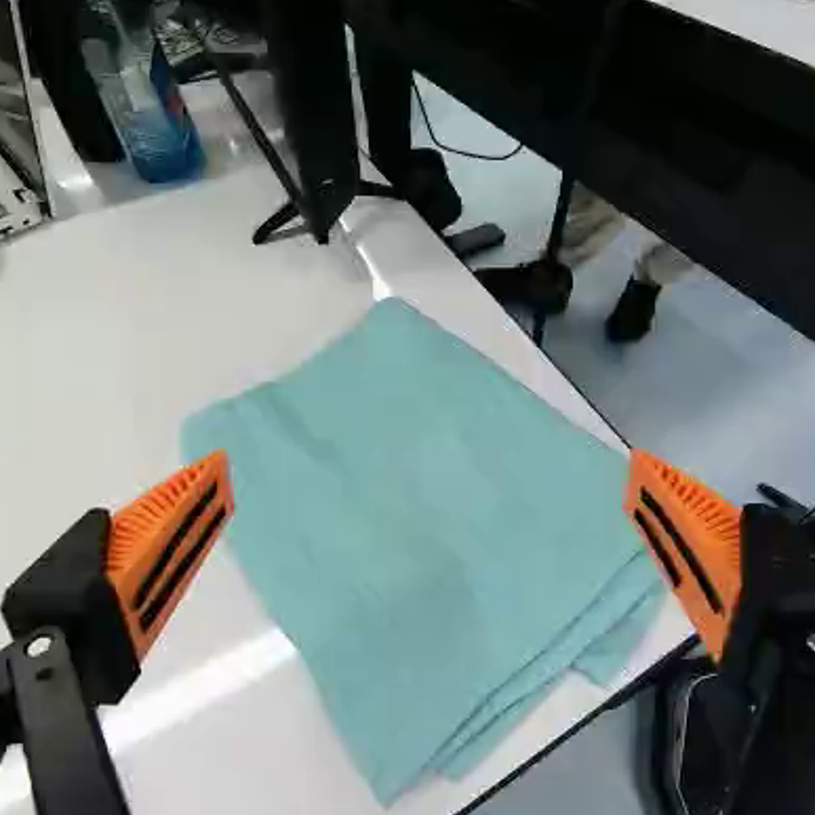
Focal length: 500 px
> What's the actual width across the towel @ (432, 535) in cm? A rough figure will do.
Around 21 centimetres
